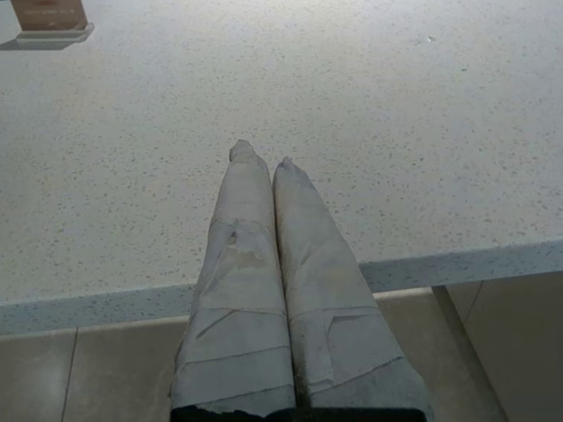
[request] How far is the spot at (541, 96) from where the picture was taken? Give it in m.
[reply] 0.463 m.
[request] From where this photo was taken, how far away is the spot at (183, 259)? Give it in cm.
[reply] The camera is 32.9 cm from the spot at (183, 259).
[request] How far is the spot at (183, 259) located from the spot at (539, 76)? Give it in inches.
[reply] Around 15.4 in, point to point.
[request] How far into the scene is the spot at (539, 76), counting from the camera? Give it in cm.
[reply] Depth: 48.8 cm.
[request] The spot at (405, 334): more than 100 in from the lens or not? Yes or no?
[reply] No.
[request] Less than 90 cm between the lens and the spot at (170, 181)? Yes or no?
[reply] Yes.
